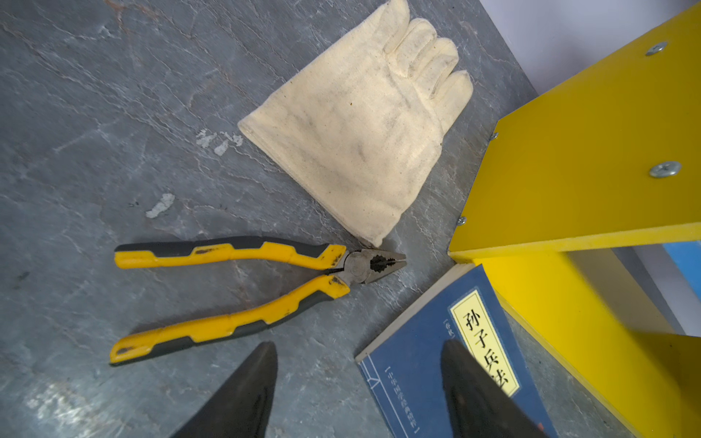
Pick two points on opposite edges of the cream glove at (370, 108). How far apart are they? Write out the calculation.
Physical size ≈ 13.5 cm
Edges: (316, 58), (432, 166)
Size in pixels = sqrt((432 - 316)^2 + (166 - 58)^2) = 158 px
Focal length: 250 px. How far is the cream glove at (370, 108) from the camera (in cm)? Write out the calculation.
Distance from the camera = focal length * physical size / size in pixels = 250 * 13.5 / 158 = 21.4 cm
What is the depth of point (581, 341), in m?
0.29
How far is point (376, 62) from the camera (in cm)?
23.3
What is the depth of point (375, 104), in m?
0.22
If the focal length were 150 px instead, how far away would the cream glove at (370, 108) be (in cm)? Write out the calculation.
Distance from the camera = focal length * physical size / size in pixels = 150 * 13.5 / 158 = 12.8 cm
